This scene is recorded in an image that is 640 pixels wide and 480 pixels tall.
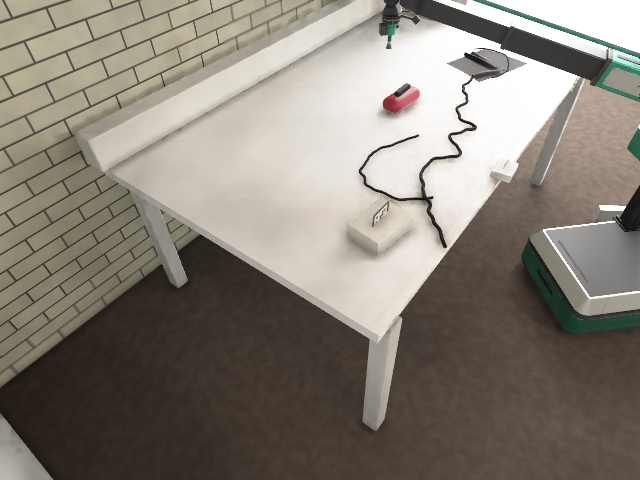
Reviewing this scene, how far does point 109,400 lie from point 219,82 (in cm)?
141.1

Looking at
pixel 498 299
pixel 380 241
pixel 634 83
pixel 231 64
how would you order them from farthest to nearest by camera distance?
pixel 498 299, pixel 231 64, pixel 634 83, pixel 380 241

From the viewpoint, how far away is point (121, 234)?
6.667 ft

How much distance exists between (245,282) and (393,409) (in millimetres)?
933

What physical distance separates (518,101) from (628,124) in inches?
68.61

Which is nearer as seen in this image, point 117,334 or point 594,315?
point 594,315

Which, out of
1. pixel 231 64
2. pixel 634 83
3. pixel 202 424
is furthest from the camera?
pixel 231 64

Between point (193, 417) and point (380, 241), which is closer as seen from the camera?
point (380, 241)

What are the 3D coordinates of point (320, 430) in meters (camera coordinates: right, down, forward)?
(0.002, 0.733, 1.703)

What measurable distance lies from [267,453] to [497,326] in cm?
112.9

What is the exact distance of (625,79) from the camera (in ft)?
4.623

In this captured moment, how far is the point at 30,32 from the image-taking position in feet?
4.619

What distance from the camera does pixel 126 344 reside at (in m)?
1.995

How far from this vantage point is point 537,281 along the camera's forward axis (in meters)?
2.070

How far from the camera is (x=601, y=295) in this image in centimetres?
178.9

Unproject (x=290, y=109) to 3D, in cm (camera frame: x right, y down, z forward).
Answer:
(-12.9, -57.0, 193.2)

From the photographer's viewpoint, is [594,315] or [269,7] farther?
[269,7]

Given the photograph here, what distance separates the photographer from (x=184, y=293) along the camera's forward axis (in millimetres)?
2184

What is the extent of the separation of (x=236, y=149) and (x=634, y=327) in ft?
6.213

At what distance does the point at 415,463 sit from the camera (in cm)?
161.0

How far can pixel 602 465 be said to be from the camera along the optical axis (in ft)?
5.198

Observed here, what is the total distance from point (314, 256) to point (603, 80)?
1101mm

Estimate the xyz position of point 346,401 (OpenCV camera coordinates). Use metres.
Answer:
(0.107, 0.649, 1.778)
